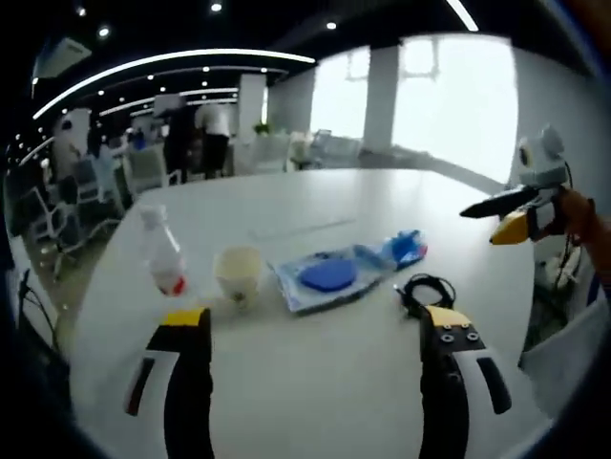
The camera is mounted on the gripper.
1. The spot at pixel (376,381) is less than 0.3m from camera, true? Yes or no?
Yes.
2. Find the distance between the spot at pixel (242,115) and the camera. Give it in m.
The depth is 4.595m.
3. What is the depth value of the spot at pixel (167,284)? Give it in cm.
About 19.1cm from the camera.
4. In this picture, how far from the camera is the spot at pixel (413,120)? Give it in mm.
2173mm, roughly.
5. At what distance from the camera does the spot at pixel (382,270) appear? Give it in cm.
37.3cm from the camera.
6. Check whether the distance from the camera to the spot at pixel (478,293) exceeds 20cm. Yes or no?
Yes.
